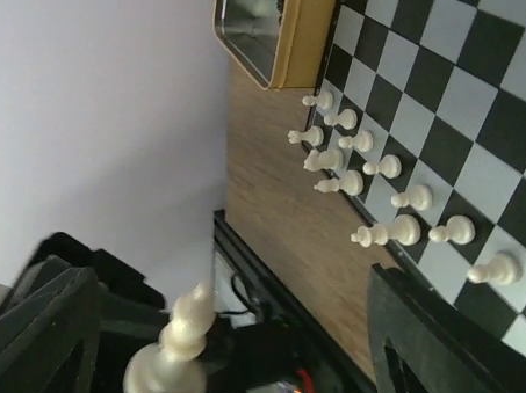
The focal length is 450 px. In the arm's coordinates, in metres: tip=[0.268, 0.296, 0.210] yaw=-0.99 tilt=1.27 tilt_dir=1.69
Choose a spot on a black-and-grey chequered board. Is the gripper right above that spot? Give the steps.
Black-and-grey chequered board: at (463, 59)
Where the gripper would land: right of the picture
Error right in the picture ≈ -0.107 m
Error up in the picture ≈ 0.074 m
Picture right, in the arm's axes = (cos(yaw), sin(yaw)) = (cos(-0.99), sin(-0.99)) = (0.549, -0.836)
Picture up, in the arm's axes = (-sin(yaw), cos(yaw)) = (0.836, 0.549)
Move = error right × picture right + error up × picture up = -0.107 × (0.549, -0.836) + 0.074 × (0.836, 0.549) = (0.003, 0.130) m
Target = tip + move = (0.268, 0.296) + (0.003, 0.130) = (0.271, 0.426) m
Length of the move = √(0.003² + 0.130²) = 0.130 m
Lined up (within 0.02 m)? 0.130 ≥ 0.02, so no
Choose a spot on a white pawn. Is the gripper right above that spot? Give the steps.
White pawn: at (458, 231)
Where the gripper would land: right of the picture
Error right in the picture ≈ -0.109 m
Error up in the picture ≈ -0.022 m
Picture right, in the arm's axes = (cos(yaw), sin(yaw)) = (cos(-0.99), sin(-0.99)) = (0.549, -0.836)
Picture up, in the arm's axes = (-sin(yaw), cos(yaw)) = (0.836, 0.549)
Move = error right × picture right + error up × picture up = -0.109 × (0.549, -0.836) + (-0.022) × (0.836, 0.549) = (-0.078, 0.079) m
Target = tip + move = (0.268, 0.296) + (-0.078, 0.079) = (0.190, 0.375) m
Length of the move = √((-0.078)² + 0.079²) = 0.111 m
Lined up (within 0.02 m)? 0.111 ≥ 0.02, so no
